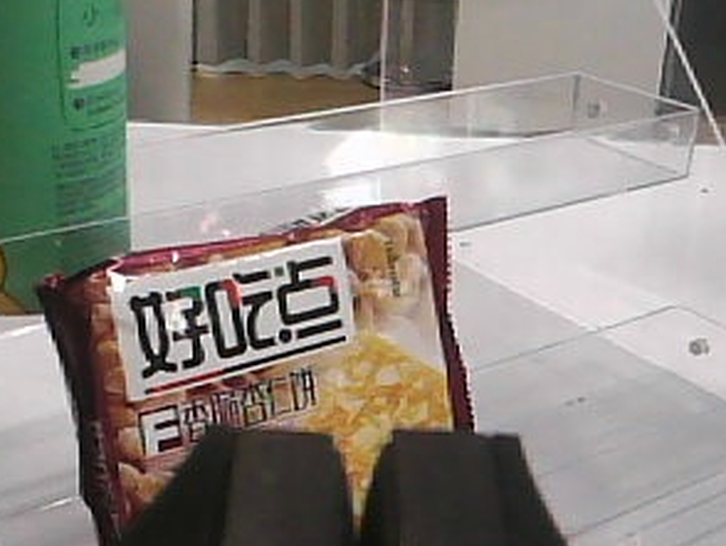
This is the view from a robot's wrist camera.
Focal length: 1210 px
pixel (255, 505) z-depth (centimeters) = 10
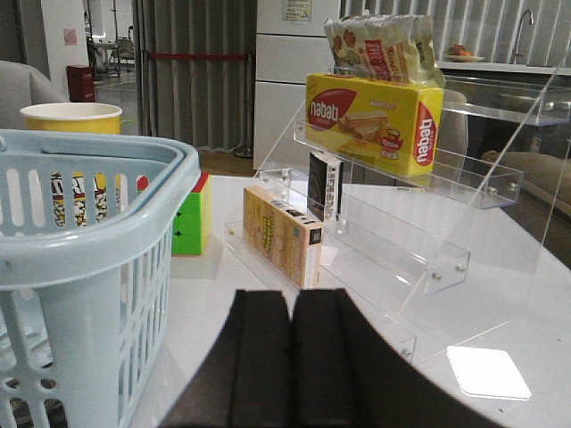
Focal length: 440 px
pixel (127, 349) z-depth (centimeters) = 28
